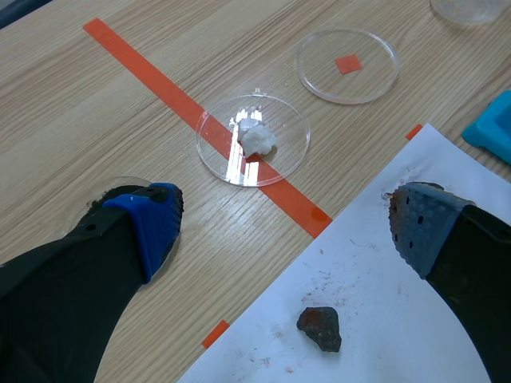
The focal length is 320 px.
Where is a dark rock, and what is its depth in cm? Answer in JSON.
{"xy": [319, 329], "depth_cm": 18.3}
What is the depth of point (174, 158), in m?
0.255
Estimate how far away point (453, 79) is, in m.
0.277
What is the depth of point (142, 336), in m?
0.202
